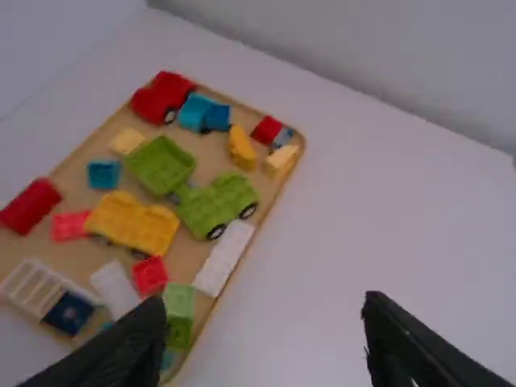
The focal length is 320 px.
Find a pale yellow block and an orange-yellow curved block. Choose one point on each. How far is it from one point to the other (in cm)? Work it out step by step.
Pale yellow block: at (127, 143), depth ~ 41.6 cm
Orange-yellow curved block: at (241, 149), depth ~ 41.7 cm
Offset in the image plane ~ 15.1 cm
Depth offset = 41.7 - 41.6 = 0.1 cm
Total distance = sqrt(offset in the image plane**2 + depth offset**2) = sqrt(15.1**2 + 0.1**2) = 15.1 cm
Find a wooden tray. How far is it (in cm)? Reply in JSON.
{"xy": [205, 318], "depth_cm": 33.4}
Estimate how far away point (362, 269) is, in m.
0.390
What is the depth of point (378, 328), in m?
0.084
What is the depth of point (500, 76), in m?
0.461
